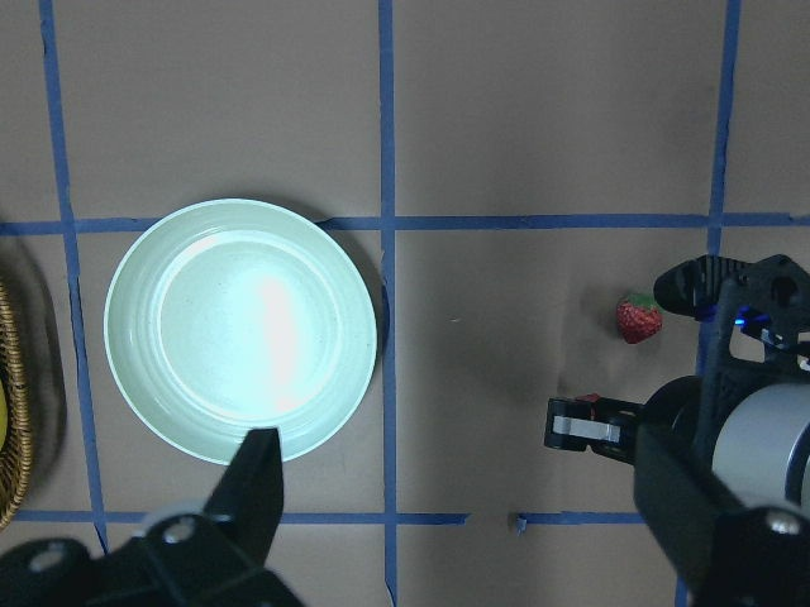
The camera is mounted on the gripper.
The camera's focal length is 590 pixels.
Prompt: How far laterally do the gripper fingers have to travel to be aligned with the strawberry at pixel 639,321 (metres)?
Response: right: 0.139 m

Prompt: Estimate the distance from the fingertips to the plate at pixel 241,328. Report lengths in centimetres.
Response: about 31.7 cm

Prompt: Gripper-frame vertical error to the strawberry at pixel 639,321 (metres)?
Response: down: 0.028 m

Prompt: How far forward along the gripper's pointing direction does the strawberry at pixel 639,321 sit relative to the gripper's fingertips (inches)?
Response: about 10.1 in

